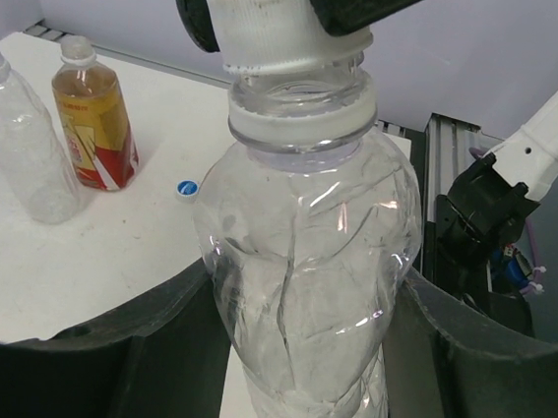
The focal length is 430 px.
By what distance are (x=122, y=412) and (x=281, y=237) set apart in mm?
43

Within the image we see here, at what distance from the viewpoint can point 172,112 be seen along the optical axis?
67.2 centimetres

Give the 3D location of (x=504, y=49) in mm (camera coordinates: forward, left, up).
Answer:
(629, -353, 250)

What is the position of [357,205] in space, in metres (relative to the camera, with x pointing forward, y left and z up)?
(0.090, -0.017, 0.001)

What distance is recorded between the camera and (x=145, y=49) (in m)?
0.807

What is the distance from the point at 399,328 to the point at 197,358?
0.048 m

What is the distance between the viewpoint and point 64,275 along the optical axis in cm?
47.3

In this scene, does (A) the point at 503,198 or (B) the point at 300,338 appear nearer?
(B) the point at 300,338

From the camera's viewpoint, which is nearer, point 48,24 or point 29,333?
point 29,333

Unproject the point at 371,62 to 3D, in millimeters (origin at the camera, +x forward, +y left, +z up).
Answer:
(707, -158, 249)

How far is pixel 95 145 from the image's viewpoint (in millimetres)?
496

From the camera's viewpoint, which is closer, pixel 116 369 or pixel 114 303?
pixel 116 369

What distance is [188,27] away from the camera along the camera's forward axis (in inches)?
3.44

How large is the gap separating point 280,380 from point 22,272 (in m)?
0.452

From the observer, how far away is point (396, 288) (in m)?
0.105

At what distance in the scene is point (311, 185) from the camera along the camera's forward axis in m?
0.087

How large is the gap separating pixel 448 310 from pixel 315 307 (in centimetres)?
2.9

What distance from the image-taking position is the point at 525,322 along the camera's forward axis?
0.484 metres

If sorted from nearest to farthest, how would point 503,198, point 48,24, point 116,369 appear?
point 116,369
point 503,198
point 48,24

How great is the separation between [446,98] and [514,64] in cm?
11.8

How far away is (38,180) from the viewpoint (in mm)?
463

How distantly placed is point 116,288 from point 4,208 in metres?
0.177

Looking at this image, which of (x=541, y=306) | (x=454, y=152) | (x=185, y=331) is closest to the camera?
(x=185, y=331)
